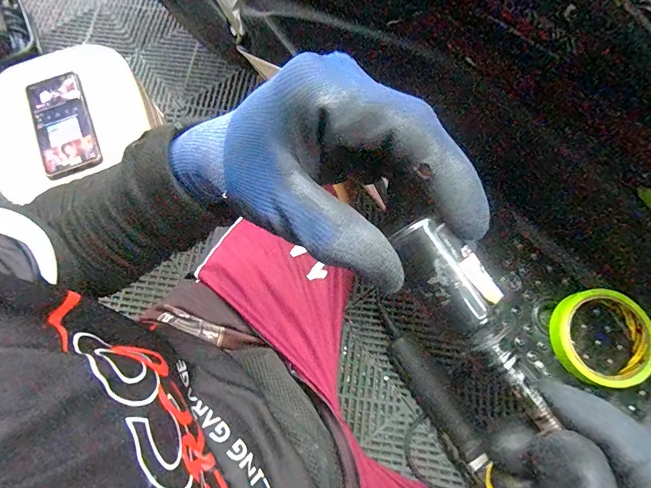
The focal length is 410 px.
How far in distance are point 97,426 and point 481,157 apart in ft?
1.609

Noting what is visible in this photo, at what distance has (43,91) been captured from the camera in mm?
574

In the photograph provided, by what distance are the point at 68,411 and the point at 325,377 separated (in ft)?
1.028

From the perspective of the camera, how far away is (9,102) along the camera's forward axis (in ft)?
1.959

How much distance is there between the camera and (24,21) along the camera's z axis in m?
0.809

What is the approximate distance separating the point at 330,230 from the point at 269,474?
0.901 ft

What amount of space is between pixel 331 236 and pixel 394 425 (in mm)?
662

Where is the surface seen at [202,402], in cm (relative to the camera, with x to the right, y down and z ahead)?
(-10.6, 13.7, 34.7)

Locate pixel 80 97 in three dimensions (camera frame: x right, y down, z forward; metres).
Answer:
(-0.359, -0.215, 0.579)

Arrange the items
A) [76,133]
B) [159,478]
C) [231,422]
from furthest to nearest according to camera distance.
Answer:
[76,133] → [231,422] → [159,478]

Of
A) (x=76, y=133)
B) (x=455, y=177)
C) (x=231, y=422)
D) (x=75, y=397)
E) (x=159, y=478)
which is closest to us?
(x=455, y=177)

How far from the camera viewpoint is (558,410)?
0.156m

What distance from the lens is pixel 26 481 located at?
0.531 feet

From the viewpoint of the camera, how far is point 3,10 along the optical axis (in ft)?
2.640

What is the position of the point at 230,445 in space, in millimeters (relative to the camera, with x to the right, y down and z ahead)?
(-79, 165, 333)

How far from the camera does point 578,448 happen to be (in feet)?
0.485

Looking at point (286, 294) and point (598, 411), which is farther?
point (286, 294)

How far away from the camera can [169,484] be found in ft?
0.770

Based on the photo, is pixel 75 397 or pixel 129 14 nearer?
pixel 75 397

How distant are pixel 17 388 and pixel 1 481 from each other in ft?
0.139

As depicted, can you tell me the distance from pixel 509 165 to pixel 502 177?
1.6cm

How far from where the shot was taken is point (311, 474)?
364mm

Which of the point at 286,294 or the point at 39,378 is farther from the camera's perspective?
the point at 286,294
